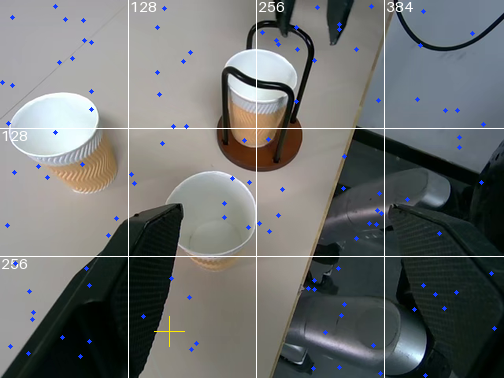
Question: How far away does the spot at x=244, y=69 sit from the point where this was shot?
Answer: Around 0.321 m.

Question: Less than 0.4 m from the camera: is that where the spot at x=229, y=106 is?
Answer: yes

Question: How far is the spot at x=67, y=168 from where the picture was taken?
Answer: Somewhere near 0.277 m.

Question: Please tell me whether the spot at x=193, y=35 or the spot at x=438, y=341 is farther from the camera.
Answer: My answer is the spot at x=193, y=35.

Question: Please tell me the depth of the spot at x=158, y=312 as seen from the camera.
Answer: About 0.082 m.

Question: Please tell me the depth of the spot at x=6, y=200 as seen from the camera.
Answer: 0.330 m or so.

